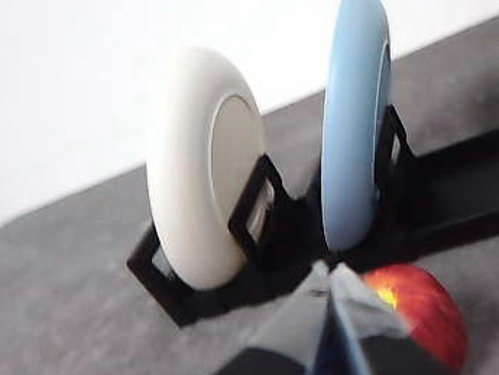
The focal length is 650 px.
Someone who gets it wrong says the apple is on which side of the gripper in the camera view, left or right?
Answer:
left
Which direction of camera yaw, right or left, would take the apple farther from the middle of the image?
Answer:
left
